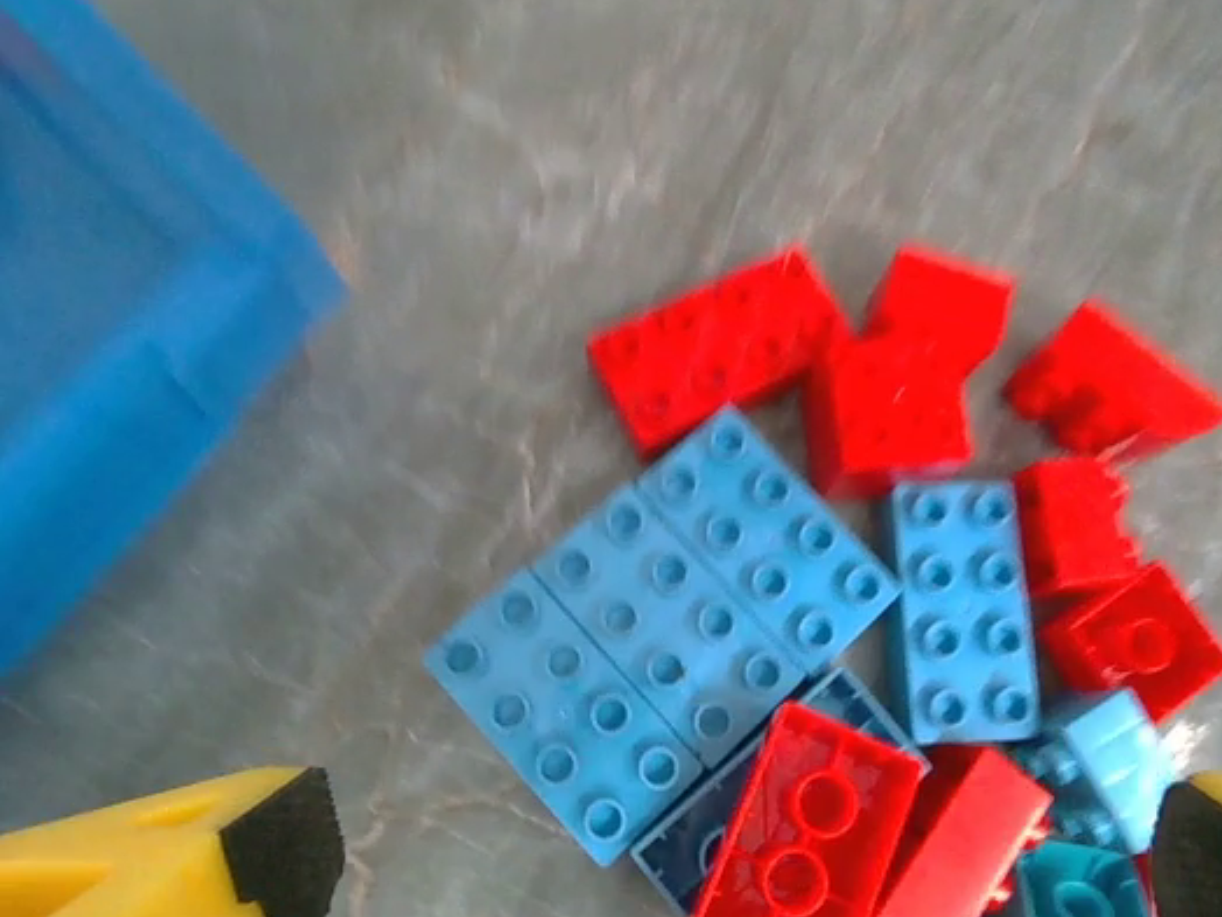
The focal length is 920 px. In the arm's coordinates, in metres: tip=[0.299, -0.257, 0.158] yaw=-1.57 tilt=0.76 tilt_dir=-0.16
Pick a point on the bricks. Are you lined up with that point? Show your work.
Bricks: at (794, 612)
Where the gripper would land if it went straight down: (673, 782)
Error right in the picture ≈ 0.028 m
Error up in the picture ≈ 0.039 m
Picture right, in the arm's axes = (cos(yaw), sin(yaw)) = (cos(-1.57), sin(-1.57)) = (0.001, -1.000)
Picture up, in the arm's axes = (-sin(yaw), cos(yaw)) = (1.000, 0.001)
Move = error right · picture right + error up · picture up = 0.028 · (0.001, -1.000) + 0.039 · (1.000, 0.001) = (0.039, -0.028) m
Goal = tip + move = (0.299, -0.257) + (0.039, -0.028) = (0.338, -0.285) m
Length of the move = √(0.039² + (-0.028)²) = 0.048 m
Lined up (within 0.02 m)? 0.048 ≥ 0.02, so no
